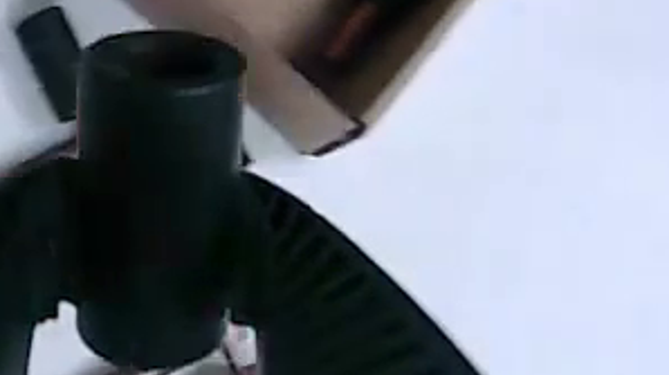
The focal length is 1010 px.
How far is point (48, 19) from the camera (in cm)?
30.9
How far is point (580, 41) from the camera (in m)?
0.348
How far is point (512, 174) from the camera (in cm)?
33.5
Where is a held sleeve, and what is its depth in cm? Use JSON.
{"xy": [160, 111], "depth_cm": 11.9}
